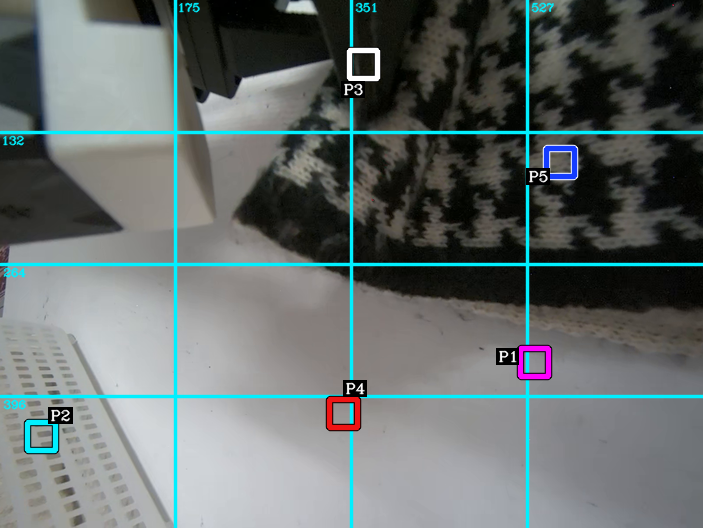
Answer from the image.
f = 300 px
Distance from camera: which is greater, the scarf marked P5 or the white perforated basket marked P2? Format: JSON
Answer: {"answer": "white perforated basket"}
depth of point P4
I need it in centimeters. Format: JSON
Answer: {"answer_cm": 14.6}
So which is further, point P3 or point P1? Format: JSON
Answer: {"answer": "point P1"}
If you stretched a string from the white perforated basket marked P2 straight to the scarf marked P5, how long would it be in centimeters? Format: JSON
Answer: {"answer_cm": 35.3}
